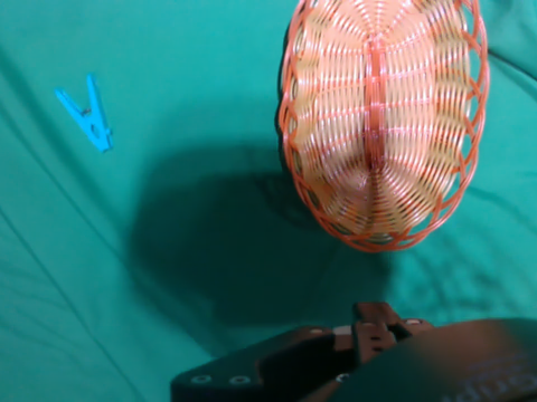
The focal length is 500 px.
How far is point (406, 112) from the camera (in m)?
0.394
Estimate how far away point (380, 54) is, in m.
0.383
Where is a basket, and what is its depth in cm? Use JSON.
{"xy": [383, 116], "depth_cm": 39.5}
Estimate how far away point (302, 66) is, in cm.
36.7
